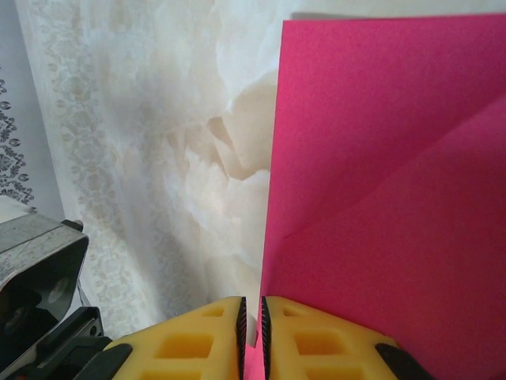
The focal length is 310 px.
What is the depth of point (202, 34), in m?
0.099
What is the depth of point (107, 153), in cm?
22.0
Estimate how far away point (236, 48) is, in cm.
8.7
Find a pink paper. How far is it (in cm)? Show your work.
Position in the image: (385, 235)
Opposite edges: (383, 20), (383, 332)
Span in pixels = 332 − 20 = 312 px
Physical span ≈ 5.9 cm
Distance from the camera = focal length × physical span ÷ span in pixels = 310 × 5.9 ÷ 312 = 5.9 cm
